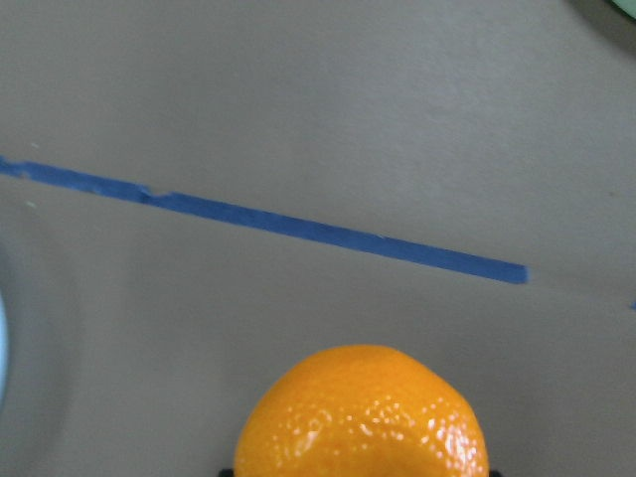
- Is it point [303, 367] or point [4, 340] that's closer to the camera?
- point [303, 367]
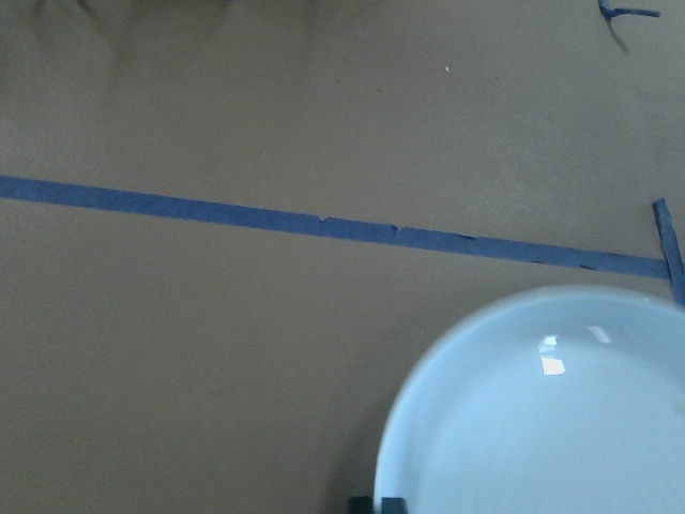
- Is it point [573, 196] or point [659, 39] that's closer to the camera?
- point [573, 196]
